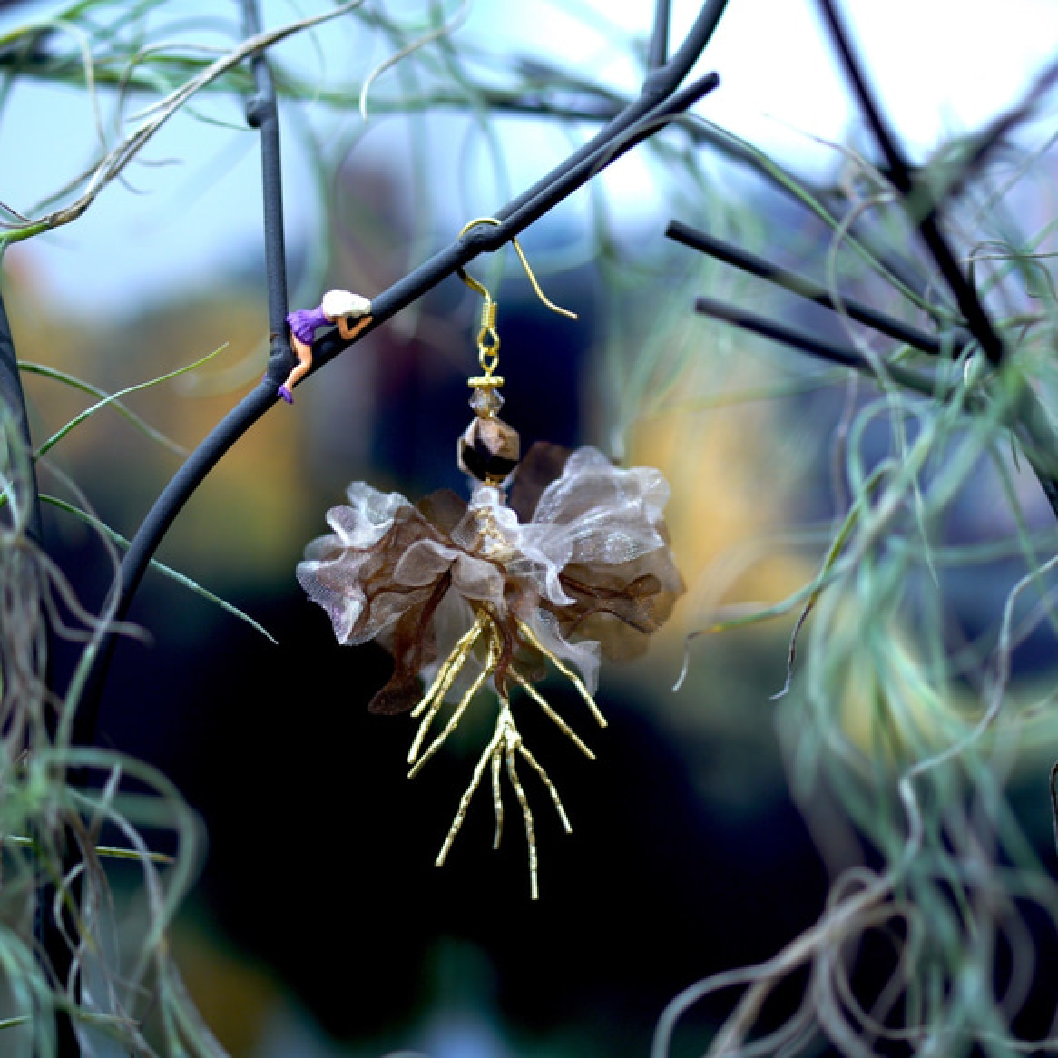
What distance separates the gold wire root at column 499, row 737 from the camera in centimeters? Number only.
23.2
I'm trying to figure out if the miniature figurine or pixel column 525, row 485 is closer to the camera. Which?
miniature figurine
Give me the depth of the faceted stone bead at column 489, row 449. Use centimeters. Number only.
23.8
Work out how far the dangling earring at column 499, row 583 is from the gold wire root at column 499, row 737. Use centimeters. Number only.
2.3
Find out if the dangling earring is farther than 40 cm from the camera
No.
